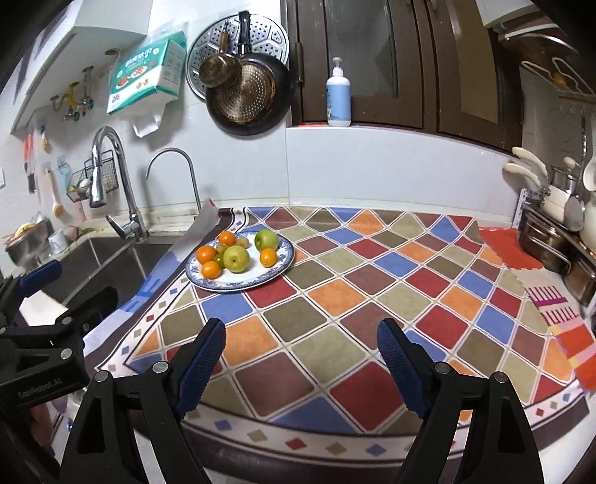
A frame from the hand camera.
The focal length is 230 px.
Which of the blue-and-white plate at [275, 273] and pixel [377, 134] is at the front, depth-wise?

blue-and-white plate at [275, 273]

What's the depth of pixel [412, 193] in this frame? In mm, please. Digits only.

539

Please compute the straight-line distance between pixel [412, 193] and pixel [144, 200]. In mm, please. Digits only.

859

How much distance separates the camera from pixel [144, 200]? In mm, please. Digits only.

660

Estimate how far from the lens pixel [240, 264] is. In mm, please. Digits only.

391

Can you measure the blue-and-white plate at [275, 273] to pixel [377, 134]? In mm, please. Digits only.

405

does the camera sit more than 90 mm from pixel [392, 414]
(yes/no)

Yes.

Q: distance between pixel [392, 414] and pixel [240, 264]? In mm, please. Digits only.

325

